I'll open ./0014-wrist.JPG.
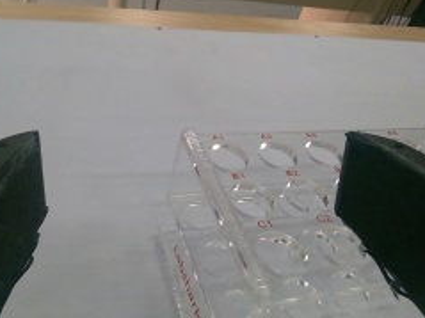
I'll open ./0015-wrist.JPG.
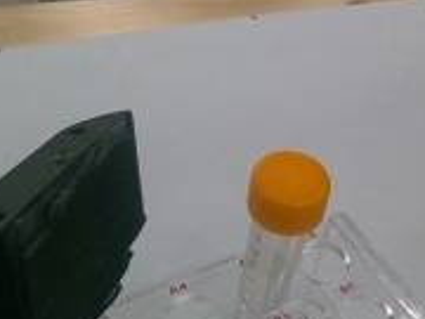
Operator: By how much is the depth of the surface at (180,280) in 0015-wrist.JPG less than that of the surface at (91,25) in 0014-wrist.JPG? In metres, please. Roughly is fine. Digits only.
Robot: 0.14
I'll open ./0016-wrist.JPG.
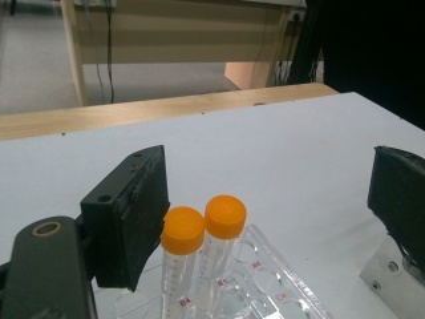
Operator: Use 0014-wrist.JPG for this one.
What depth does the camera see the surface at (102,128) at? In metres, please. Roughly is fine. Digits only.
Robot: 0.27
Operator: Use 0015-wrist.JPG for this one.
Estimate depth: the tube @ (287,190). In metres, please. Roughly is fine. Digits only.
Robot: 0.13
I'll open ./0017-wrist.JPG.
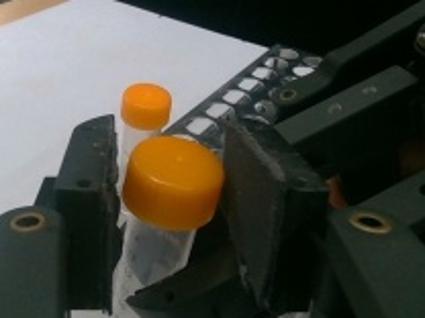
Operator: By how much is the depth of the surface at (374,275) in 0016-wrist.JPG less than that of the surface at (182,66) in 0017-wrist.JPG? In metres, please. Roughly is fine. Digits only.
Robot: 0.25
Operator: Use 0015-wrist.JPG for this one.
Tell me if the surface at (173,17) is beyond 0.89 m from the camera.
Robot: No.
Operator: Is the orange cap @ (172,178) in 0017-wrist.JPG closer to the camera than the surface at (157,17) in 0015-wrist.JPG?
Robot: Yes.
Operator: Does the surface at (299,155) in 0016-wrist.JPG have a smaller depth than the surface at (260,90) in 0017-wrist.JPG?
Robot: No.
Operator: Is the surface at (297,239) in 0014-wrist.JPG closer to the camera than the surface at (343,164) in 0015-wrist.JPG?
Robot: Yes.
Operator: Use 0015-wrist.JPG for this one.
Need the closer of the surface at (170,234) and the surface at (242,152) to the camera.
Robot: surface at (170,234)
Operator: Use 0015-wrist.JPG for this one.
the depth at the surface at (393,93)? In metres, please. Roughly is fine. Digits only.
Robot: 0.37
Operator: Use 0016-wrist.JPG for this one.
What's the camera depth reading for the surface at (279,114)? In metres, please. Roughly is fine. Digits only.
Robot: 0.50
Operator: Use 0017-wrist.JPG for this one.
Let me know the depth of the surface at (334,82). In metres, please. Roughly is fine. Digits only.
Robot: 0.14
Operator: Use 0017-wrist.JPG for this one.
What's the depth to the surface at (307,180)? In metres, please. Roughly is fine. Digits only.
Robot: 0.08
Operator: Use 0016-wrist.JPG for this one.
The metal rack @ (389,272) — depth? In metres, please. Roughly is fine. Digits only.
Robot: 0.23
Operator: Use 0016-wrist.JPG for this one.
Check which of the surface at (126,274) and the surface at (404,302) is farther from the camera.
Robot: surface at (404,302)
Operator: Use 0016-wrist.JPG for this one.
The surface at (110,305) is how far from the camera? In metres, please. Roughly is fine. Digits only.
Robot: 0.22
